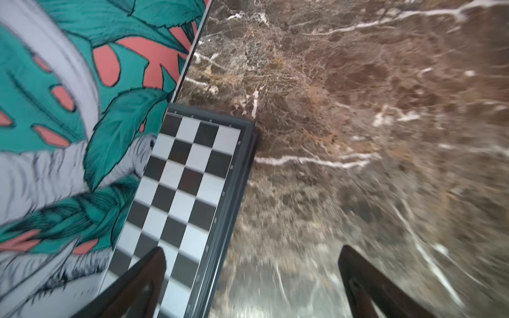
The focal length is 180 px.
Input: Fingertips to the checkerboard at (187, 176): how far? Tell me briefly.
Output: approx 13 centimeters
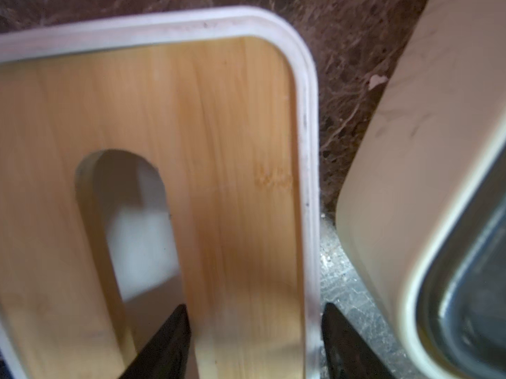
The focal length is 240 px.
Input: Fingertips to the blurred bamboo-lidded box at (215, 124): how far? Tell me briefly.
Output: approx 7 centimeters
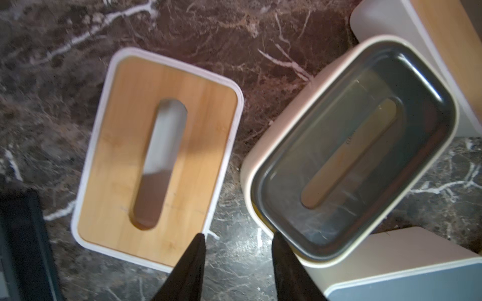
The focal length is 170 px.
Input: Fingertips to the dark box at (312, 145): how far? Tell me briefly.
Output: approx 10 centimeters
